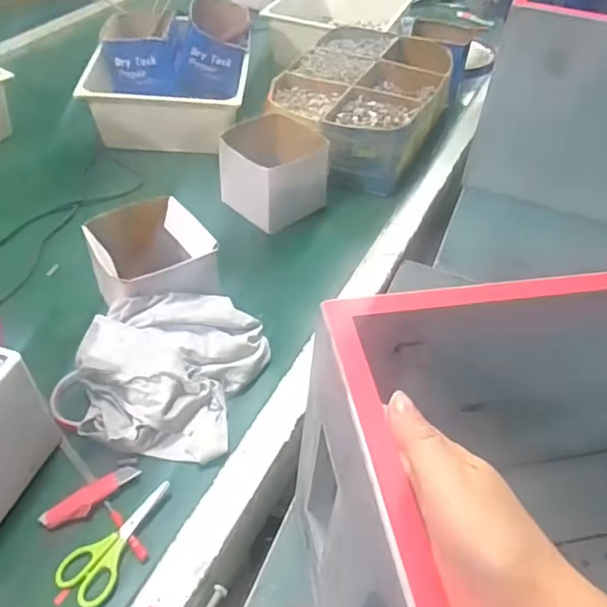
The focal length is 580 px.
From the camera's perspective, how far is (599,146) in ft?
2.90

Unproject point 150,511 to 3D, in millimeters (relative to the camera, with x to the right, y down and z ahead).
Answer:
(-156, 212, 586)

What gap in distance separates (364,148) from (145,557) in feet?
2.25

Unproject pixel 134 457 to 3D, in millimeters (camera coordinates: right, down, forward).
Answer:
(-185, 169, 629)

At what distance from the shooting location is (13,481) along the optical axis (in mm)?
590

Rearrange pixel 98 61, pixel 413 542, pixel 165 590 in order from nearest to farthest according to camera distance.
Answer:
pixel 413 542 < pixel 165 590 < pixel 98 61

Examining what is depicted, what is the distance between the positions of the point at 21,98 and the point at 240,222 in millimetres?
796

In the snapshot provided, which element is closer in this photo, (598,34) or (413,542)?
(413,542)

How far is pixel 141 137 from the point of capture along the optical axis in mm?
1019

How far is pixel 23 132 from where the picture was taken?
4.382 ft

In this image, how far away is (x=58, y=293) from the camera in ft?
2.55

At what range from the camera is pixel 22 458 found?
59.7 cm

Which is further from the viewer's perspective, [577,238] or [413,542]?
[577,238]

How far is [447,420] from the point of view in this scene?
52.8cm

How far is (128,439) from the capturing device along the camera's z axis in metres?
0.62

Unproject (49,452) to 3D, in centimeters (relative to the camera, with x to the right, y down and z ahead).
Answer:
(-27.9, 16.4, 63.4)

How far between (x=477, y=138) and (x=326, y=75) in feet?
0.98

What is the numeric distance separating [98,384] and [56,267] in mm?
258

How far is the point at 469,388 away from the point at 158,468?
1.123 ft

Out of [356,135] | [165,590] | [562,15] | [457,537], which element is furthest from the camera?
[356,135]

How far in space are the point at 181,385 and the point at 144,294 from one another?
0.12 m

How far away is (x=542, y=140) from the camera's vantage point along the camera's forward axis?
91.2 cm

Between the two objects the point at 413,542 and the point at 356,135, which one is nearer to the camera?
the point at 413,542
